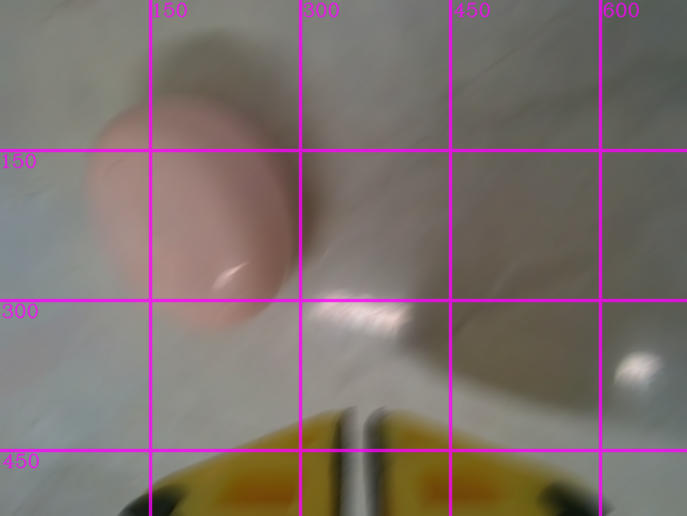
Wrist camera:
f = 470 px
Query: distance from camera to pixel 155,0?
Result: 3.8 in.
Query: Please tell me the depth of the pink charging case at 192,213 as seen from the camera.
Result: 3.4 in.
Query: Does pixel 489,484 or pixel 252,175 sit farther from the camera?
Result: Pixel 252,175.
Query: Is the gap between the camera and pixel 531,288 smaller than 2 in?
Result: No.
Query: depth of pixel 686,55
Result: 2.5 in.
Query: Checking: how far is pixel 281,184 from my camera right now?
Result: 3.7 in.
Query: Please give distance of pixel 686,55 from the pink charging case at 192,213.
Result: 3.2 in.
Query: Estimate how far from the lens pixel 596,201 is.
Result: 2.9 in.
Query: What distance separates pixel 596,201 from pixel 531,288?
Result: 0.7 in.
